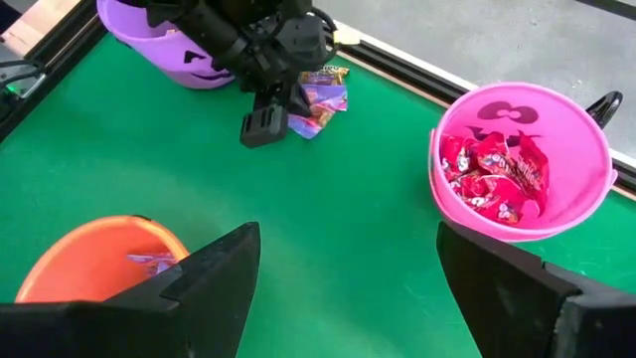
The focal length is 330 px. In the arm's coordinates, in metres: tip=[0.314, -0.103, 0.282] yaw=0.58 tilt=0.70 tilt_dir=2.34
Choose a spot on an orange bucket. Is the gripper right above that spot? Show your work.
Orange bucket: at (94, 260)
Spot straight below the gripper: (370, 274)
Offset right in the picture ≈ -0.271 m
Offset up in the picture ≈ 0.009 m
Picture right, in the arm's axes = (cos(yaw), sin(yaw)) = (cos(0.58), sin(0.58)) = (0.836, 0.548)
Picture up, in the arm's axes = (-sin(yaw), cos(yaw)) = (-0.548, 0.836)
Move = offset right × picture right + offset up × picture up = -0.271 × (0.836, 0.548) + 0.009 × (-0.548, 0.836) = (-0.231, -0.141) m
Target = tip + move = (0.314, -0.103) + (-0.231, -0.141) = (0.083, -0.244) m
Length of the move = √((-0.231)² + (-0.141)²) = 0.271 m
Lined up (within 0.02 m)? 0.271 ≥ 0.02, so no
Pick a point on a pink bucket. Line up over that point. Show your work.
Pink bucket: at (522, 158)
Spot straight below the gripper: (370, 274)
Offset right in the picture ≈ 0.170 m
Offset up in the picture ≈ 0.119 m
Picture right, in the arm's axes = (cos(yaw), sin(yaw)) = (cos(0.58), sin(0.58)) = (0.836, 0.548)
Picture up, in the arm's axes = (-sin(yaw), cos(yaw)) = (-0.548, 0.836)
Move = offset right × picture right + offset up × picture up = 0.170 × (0.836, 0.548) + 0.119 × (-0.548, 0.836) = (0.077, 0.193) m
Target = tip + move = (0.314, -0.103) + (0.077, 0.193) = (0.391, 0.090) m
Length of the move = √(0.077² + 0.193²) = 0.208 m
Lined up already (within 0.02 m)? 0.208 ≥ 0.02, so no
